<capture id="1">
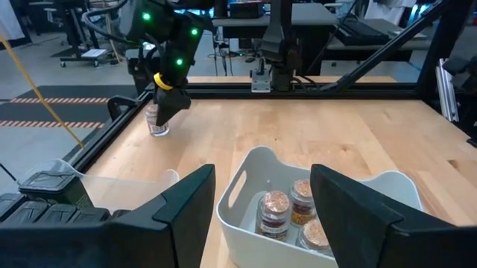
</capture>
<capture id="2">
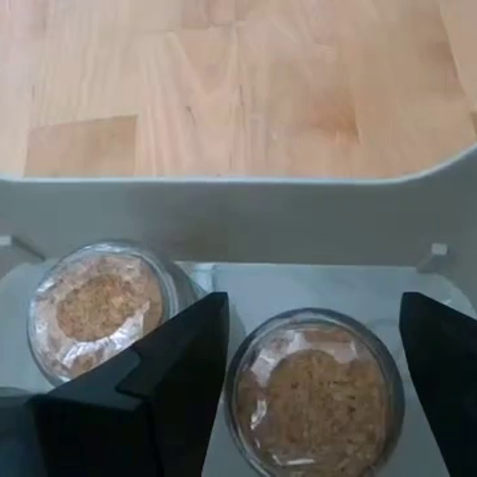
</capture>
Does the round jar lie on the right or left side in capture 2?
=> right
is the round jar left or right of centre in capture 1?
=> left
